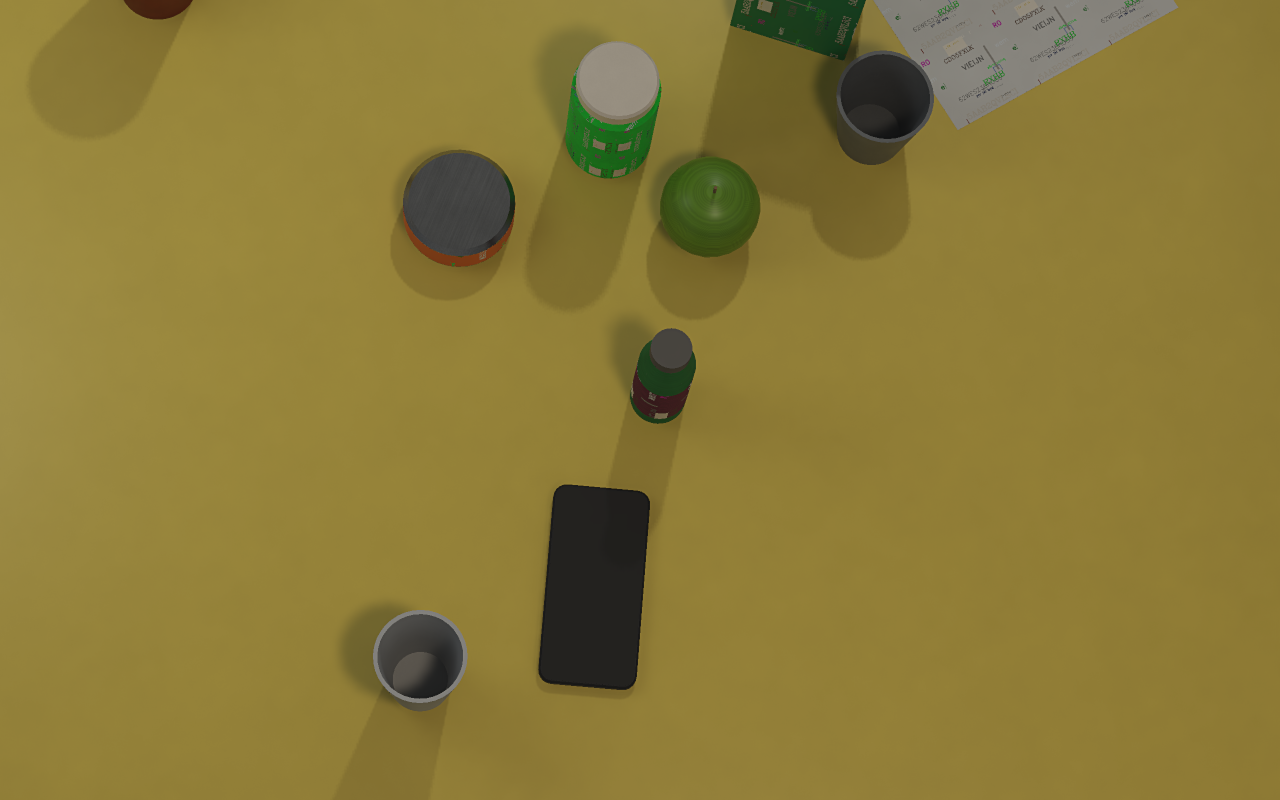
> I'd like to know the width of the jar.
A. 0.06 m
B. 0.04 m
A
> Measure longest side of the phone.
A. 0.15 m
B. 0.23 m
C. 0.54 m
D. 0.35 m
A
> How wide should I open the fingers to get around the phone?
A. 0.03 m
B. 0.07 m
B
> What's the distance from my viewpoint to the jar?
A. 0.70 m
B. 2.23 m
C. 3.97 m
D. 1.25 m
B
> What distance is the cup located at (420, 658) from the camera at?
A. 0.52 m
B. 2.24 m
C. 1.07 m
D. 4.66 m
B
